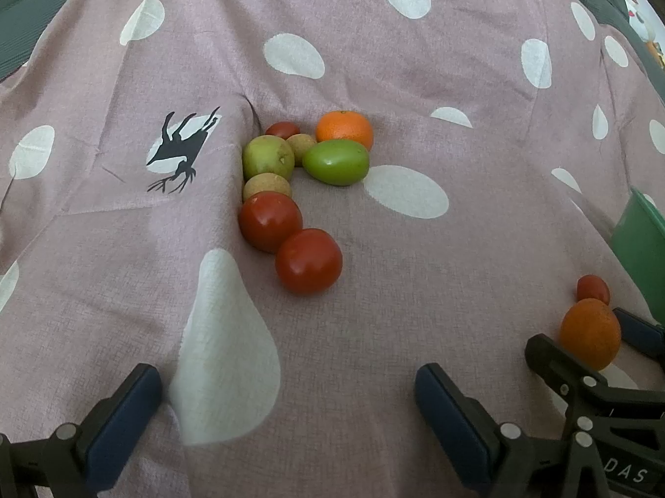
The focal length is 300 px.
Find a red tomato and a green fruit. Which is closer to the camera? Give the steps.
Red tomato: pixel (310, 256), depth ~ 12.3 cm
Green fruit: pixel (340, 163), depth ~ 18.2 cm
Compare the depths: 12.3 < 18.2
Answer: red tomato
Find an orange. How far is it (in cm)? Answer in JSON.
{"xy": [337, 125], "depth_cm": 20.0}
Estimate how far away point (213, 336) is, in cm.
8.9
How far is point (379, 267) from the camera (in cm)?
15.1
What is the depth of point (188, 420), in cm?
7.2
